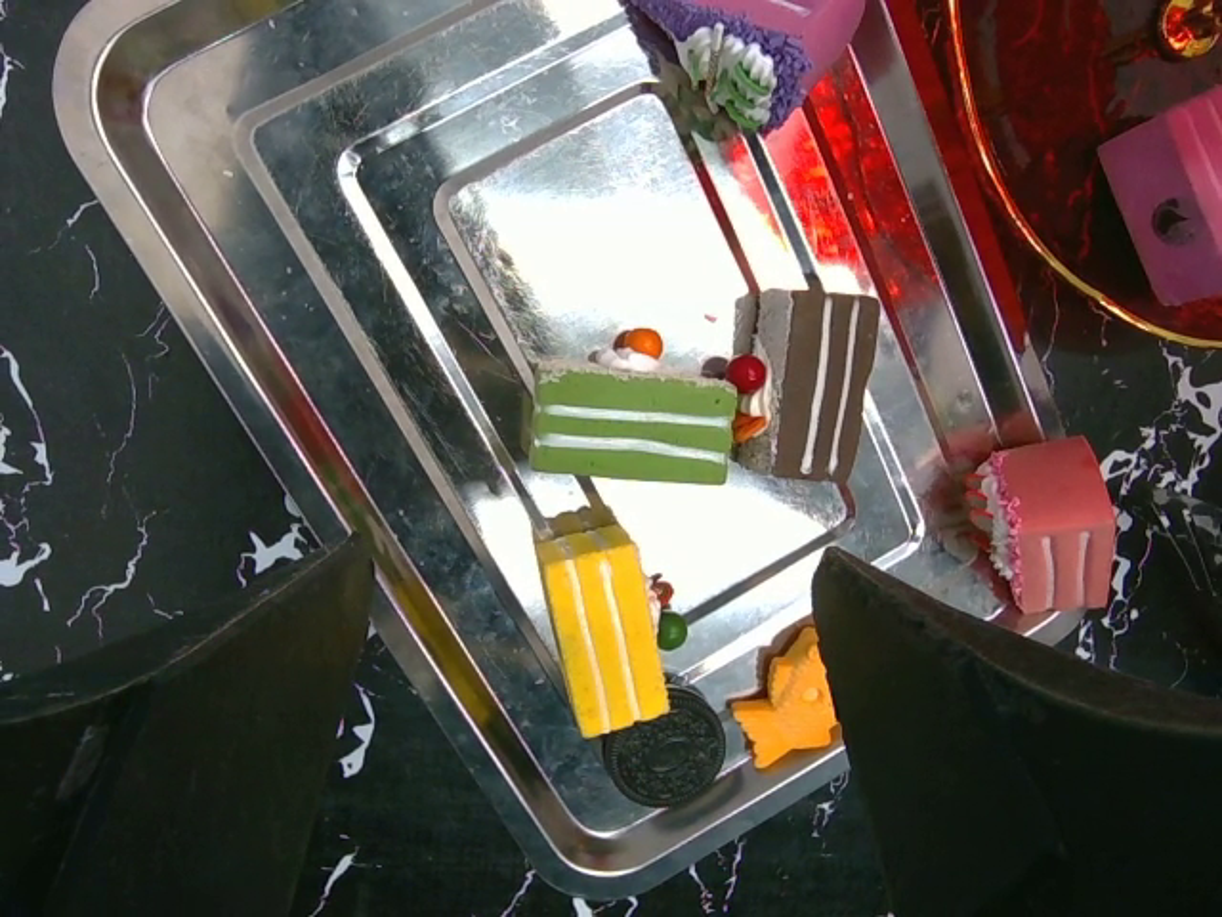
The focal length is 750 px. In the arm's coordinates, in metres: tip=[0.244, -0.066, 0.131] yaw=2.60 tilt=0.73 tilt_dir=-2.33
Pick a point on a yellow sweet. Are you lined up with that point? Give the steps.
Yellow sweet: at (596, 587)
Spot straight below the gripper: (537, 475)
Offset right in the picture ≈ 0.018 m
Offset up in the picture ≈ -0.036 m
Picture right, in the arm's axes = (cos(yaw), sin(yaw)) = (cos(2.60), sin(2.60)) = (-0.857, 0.516)
Picture up, in the arm's axes = (-sin(yaw), cos(yaw)) = (-0.516, -0.857)
Move = offset right × picture right + offset up × picture up = 0.018 × (-0.857, 0.516) + (-0.036) × (-0.516, -0.857) = (0.003, 0.040) m
Target = tip + move = (0.244, -0.066) + (0.003, 0.040) = (0.247, -0.026) m
Distance to move = √(0.003² + 0.040²) = 0.040 m
Lined up (within 0.02 m)? 0.040 ≥ 0.02, so no
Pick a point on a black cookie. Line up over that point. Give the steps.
Black cookie: at (663, 763)
Spot straight below the gripper: (537, 475)
Offset right in the picture ≈ 0.048 m
Offset up in the picture ≈ -0.113 m
Picture right, in the arm's axes = (cos(yaw), sin(yaw)) = (cos(2.60), sin(2.60)) = (-0.857, 0.516)
Picture up, in the arm's axes = (-sin(yaw), cos(yaw)) = (-0.516, -0.857)
Move = offset right × picture right + offset up × picture up = 0.048 × (-0.857, 0.516) + (-0.113) × (-0.516, -0.857) = (0.017, 0.122) m
Target = tip + move = (0.244, -0.066) + (0.017, 0.122) = (0.261, 0.056) m
Distance to move = √(0.017² + 0.122²) = 0.123 m
Lined up to begin with (within 0.02 m)? 0.123 ≥ 0.02, so no
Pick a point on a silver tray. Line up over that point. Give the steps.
Silver tray: at (384, 201)
Spot straight below the gripper: (537, 475)
Offset right in the picture ≈ -0.047 m
Offset up in the picture ≈ 0.087 m
Picture right, in the arm's axes = (cos(yaw), sin(yaw)) = (cos(2.60), sin(2.60)) = (-0.857, 0.516)
Picture up, in the arm's axes = (-sin(yaw), cos(yaw)) = (-0.516, -0.857)
Move = offset right × picture right + offset up × picture up = -0.047 × (-0.857, 0.516) + 0.087 × (-0.516, -0.857) = (-0.005, -0.099) m
Target = tip + move = (0.244, -0.066) + (-0.005, -0.099) = (0.239, -0.165) m
Distance to move = √((-0.005)² + (-0.099)²) = 0.099 m
Lined up to begin with (within 0.02 m)? 0.099 ≥ 0.02, so no
